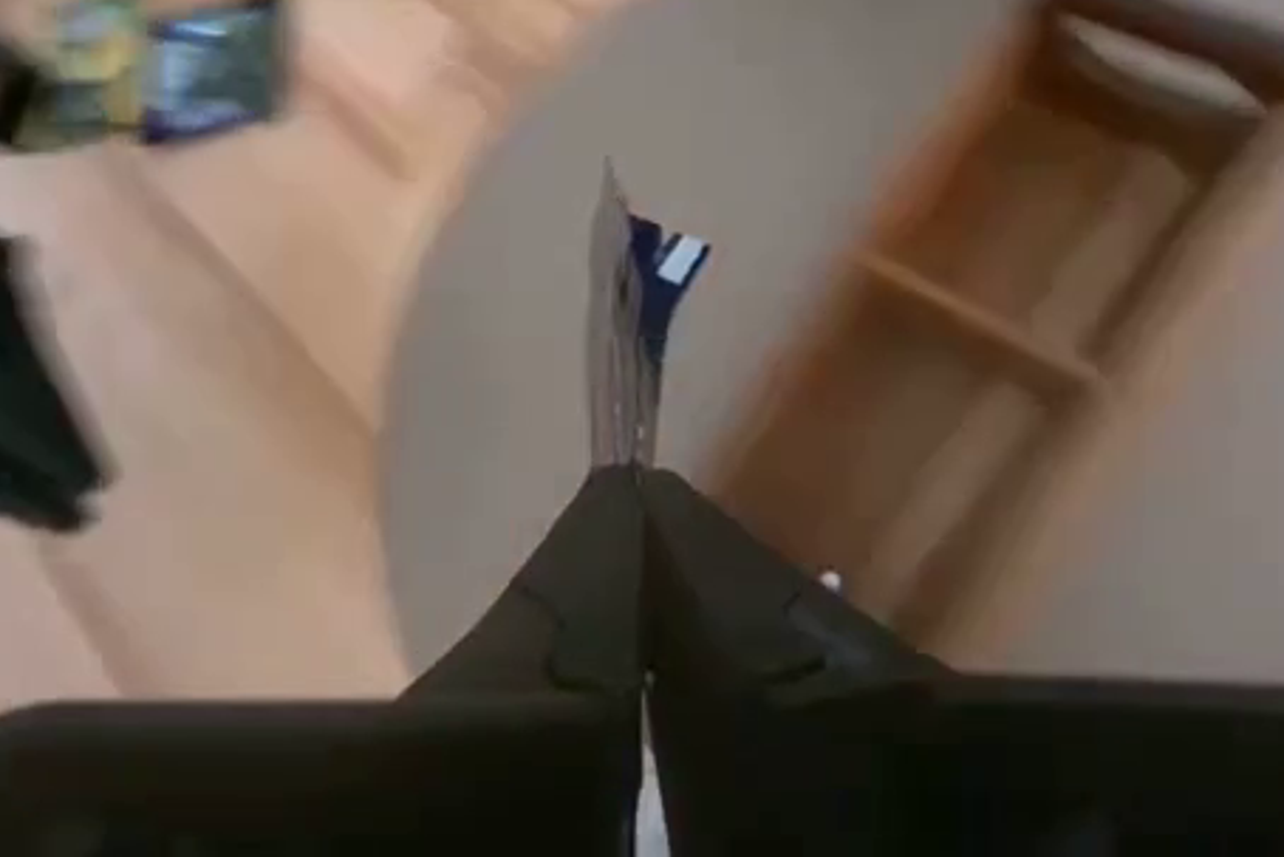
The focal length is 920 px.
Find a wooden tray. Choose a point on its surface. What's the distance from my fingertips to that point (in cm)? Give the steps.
Where the fingertips would meet: at (635, 509), depth ≈ 10.9 cm
Wooden tray: at (1098, 173), depth ≈ 25.9 cm
Forward = object depth - fingertip depth = 25.9 - 10.9 = 15.0 cm
Right of the fingertips ≈ 14.6 cm
Down from the fingertips ≈ -6.9 cm
Distance = sqrt(forward^2 + right^2 + down^2) = sqrt(15.0^2 + 14.6^2 + (-6.9)^2) = 22.0 cm
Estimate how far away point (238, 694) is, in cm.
32.3
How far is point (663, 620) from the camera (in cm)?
8.4
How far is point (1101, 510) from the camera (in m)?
0.25
